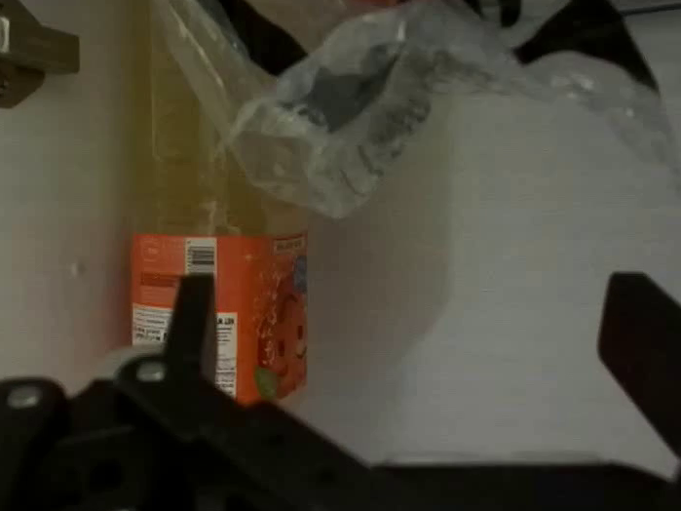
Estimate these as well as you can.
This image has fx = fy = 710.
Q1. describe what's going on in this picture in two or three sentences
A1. a wrist or gripper camera looks into a dim, pale space, with dark gripper parts along the bottom and right edge. a bottle of yellowish liquid with an orange label is on the left, and crumpled clear plastic hangs across the top. a metal fitting sticks out at the upper left.

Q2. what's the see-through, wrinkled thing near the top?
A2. a piece of clear plastic wrap or bag

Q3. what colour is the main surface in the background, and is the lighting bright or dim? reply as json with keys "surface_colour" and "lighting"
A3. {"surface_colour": "white", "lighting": "dim"}

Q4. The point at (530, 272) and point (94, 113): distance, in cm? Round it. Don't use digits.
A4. Twenty-seven centimetres

